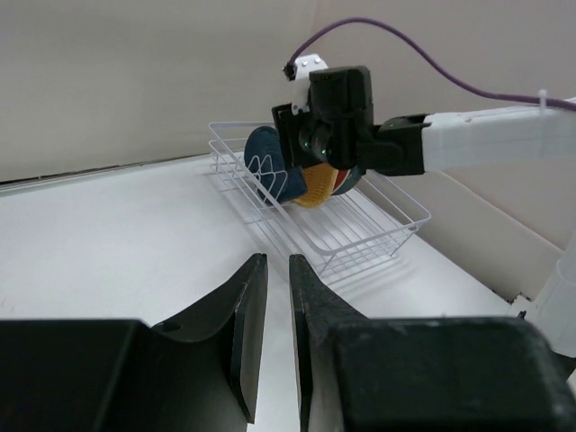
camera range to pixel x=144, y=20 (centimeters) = 62
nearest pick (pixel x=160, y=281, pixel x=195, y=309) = pixel x=195, y=309
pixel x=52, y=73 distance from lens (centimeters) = 56
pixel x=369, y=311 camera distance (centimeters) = 61
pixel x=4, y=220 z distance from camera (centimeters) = 53
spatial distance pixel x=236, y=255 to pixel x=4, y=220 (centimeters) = 36
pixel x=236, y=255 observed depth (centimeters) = 62
